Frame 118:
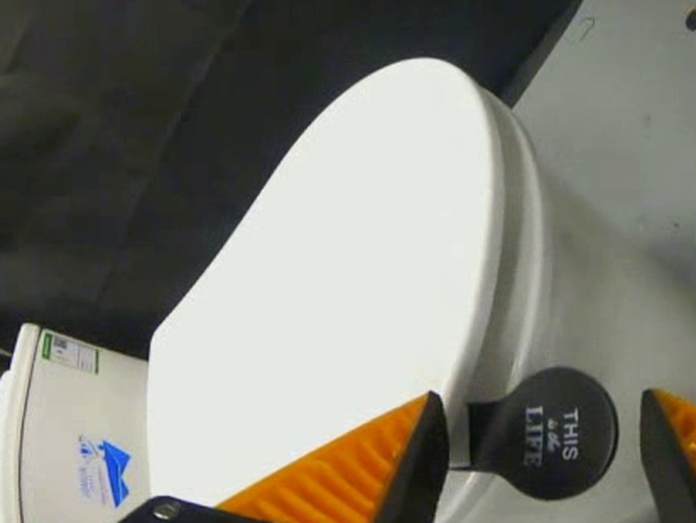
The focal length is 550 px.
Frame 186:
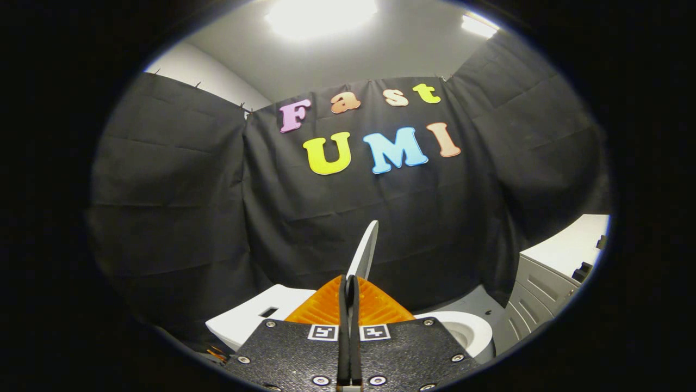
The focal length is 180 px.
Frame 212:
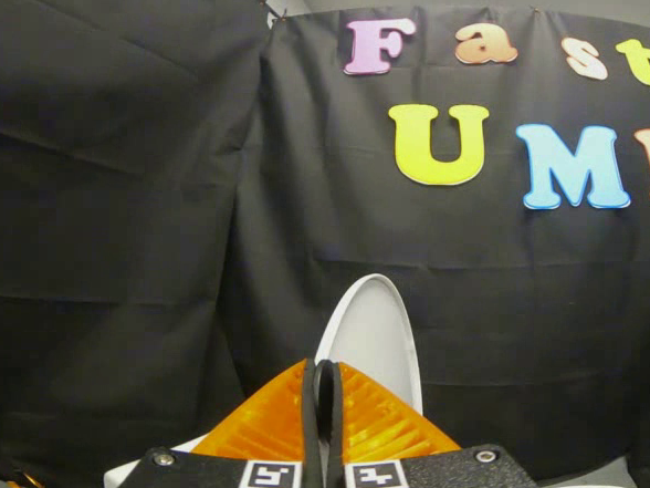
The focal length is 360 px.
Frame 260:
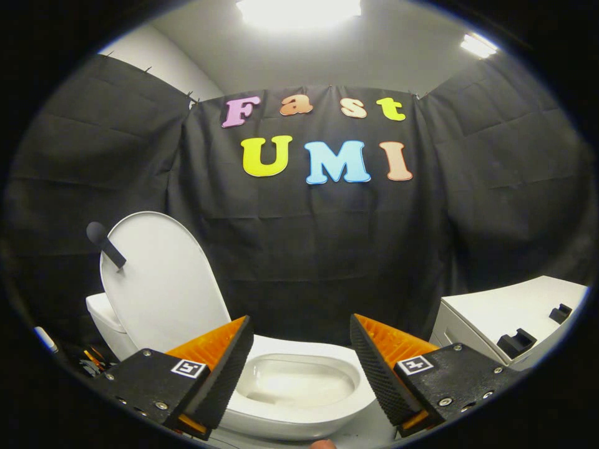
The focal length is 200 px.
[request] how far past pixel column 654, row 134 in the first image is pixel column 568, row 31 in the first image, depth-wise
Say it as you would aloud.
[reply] Twenty-seven centimetres.
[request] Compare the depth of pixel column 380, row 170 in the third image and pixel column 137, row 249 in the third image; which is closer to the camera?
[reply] Pixel column 137, row 249 in the third image.
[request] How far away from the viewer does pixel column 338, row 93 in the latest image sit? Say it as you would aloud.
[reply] One hundred seventeen centimetres.
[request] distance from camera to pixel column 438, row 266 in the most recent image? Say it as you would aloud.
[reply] Ninety-three centimetres.
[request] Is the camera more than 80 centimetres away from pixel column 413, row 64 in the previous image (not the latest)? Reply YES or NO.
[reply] YES.
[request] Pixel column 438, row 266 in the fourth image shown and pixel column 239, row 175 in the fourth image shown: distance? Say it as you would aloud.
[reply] One hundred twenty-six centimetres.
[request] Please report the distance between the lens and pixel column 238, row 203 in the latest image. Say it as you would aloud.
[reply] One hundred seven centimetres.
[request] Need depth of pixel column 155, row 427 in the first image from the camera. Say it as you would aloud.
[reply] Forty-six centimetres.
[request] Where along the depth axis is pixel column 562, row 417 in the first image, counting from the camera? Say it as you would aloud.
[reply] Seventeen centimetres.
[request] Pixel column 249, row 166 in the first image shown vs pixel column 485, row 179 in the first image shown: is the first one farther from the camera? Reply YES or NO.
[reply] YES.
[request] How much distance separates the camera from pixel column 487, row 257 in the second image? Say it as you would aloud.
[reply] Ninety-two centimetres.
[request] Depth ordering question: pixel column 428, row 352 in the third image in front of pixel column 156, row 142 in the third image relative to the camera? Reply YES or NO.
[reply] NO.
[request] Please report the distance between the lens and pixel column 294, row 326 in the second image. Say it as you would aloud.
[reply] Seven centimetres.
